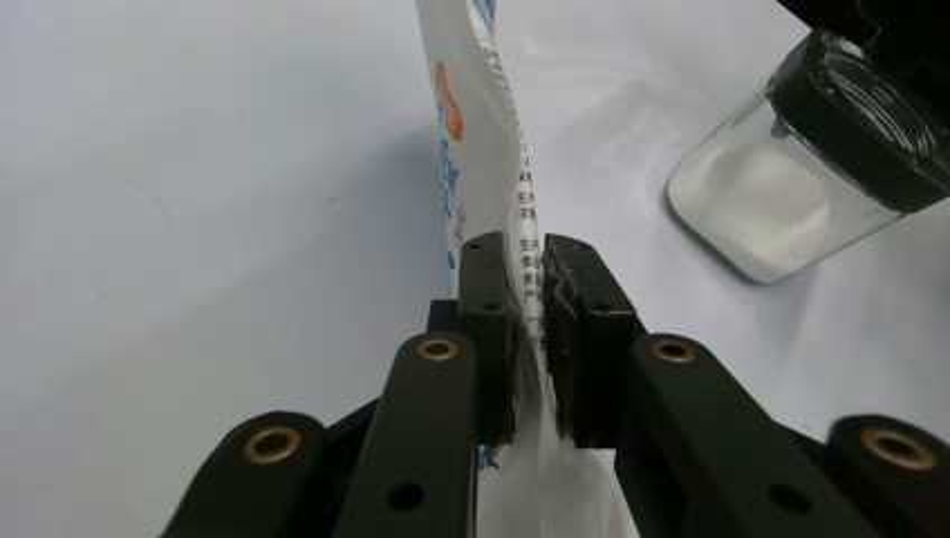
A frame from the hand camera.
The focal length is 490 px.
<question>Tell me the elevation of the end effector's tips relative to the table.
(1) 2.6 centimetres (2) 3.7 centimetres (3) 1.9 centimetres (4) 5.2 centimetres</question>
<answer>4</answer>
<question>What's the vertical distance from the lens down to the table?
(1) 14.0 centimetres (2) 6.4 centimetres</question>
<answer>1</answer>
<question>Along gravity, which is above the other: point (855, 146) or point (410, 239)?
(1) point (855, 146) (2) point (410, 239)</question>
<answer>1</answer>
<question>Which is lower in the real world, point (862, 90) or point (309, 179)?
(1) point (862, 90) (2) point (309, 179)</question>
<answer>2</answer>
